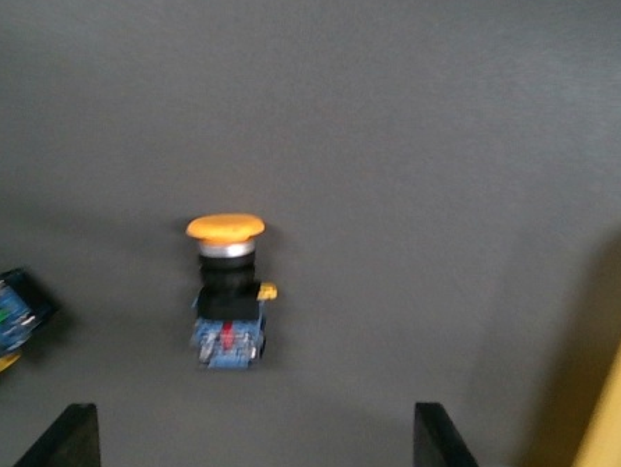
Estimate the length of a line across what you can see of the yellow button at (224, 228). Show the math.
Real size ≈ 3.9 cm
Endpoints: (187, 228), (263, 228)
Size in pixels = 263 − 187 = 76 px
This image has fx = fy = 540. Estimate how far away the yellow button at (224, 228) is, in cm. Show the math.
Distance = focal length × real size / size in pixels = 540 × 3.9 / 76 = 27.7 cm
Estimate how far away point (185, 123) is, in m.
0.288
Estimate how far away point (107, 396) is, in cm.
31.4
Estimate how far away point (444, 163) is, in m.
0.289
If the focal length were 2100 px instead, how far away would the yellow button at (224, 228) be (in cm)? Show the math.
Distance = focal length × real size / size in pixels = 2100 × 3.9 / 76 = 107.8 cm
